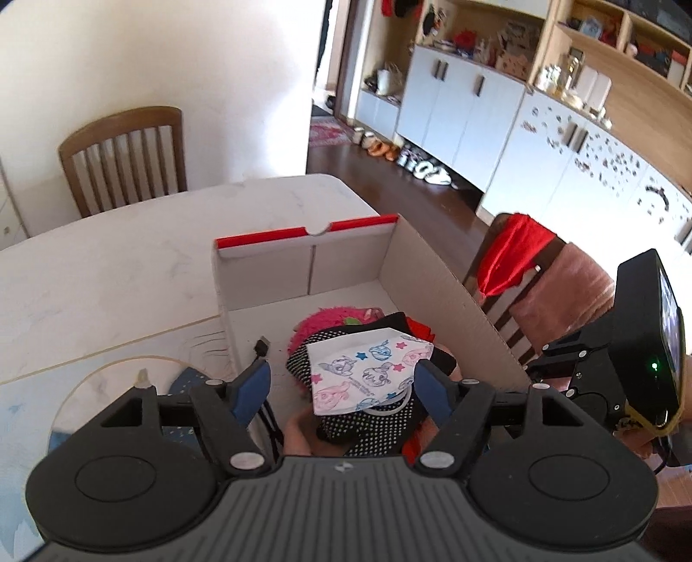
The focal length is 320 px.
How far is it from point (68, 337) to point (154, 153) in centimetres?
85.7

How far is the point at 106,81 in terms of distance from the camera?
68.6 centimetres

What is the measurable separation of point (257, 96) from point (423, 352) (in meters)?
1.182

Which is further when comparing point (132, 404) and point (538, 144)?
point (538, 144)

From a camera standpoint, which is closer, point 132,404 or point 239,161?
point 132,404

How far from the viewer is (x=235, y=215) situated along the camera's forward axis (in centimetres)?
50.4

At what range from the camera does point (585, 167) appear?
49.70 inches

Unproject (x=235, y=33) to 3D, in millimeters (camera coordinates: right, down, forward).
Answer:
(-363, -883, 811)

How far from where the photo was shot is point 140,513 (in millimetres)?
39

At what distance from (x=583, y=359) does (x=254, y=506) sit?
23.4 cm

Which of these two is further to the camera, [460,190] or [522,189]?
[460,190]

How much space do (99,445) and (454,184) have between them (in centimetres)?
250.3

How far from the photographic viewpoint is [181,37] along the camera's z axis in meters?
0.727

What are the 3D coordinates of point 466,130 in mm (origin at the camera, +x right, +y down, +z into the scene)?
(839, -1071, 1872)

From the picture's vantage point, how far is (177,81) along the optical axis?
841mm

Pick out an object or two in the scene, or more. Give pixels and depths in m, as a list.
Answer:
- pale desk [108,268]: 0.391 m

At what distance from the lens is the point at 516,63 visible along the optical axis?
58.04 inches

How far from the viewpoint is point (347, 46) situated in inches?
94.15
